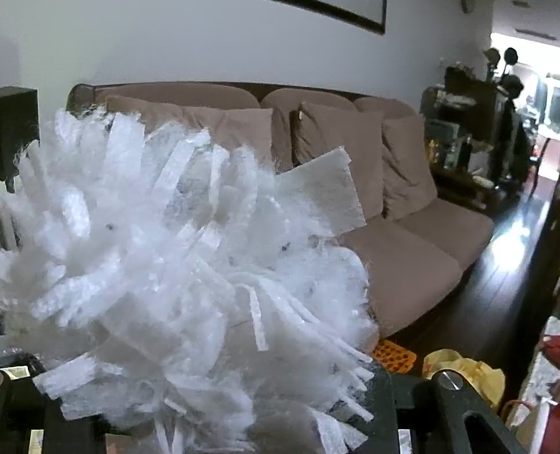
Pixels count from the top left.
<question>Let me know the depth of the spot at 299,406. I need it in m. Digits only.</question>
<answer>0.065</answer>
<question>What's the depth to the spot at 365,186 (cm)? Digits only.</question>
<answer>150.2</answer>
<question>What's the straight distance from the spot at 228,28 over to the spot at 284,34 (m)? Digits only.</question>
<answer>0.287</answer>
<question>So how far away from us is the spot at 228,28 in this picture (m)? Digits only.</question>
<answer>1.181</answer>
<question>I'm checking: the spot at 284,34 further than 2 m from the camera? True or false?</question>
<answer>False.</answer>
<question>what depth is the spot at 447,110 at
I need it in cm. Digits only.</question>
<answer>252.5</answer>
